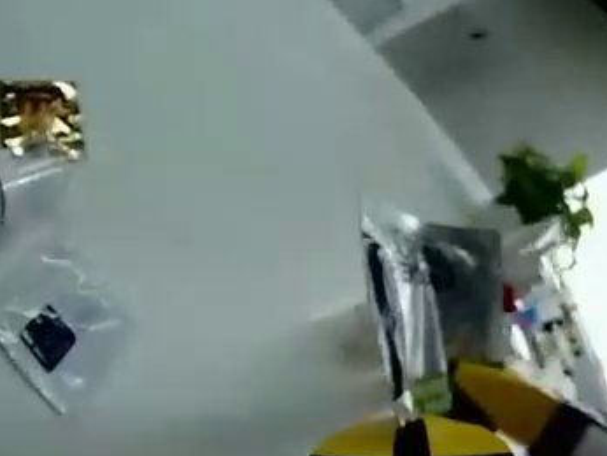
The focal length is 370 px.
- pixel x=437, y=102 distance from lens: 2.72 meters.
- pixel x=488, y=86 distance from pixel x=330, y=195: 2.71 meters.
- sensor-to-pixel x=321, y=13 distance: 0.77 meters.
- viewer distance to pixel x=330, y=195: 0.39 meters.
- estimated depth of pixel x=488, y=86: 2.48 meters.
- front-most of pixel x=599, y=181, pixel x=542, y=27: Pixel x=599, y=181.
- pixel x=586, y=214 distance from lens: 0.84 meters.
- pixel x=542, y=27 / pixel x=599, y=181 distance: 1.46 meters.
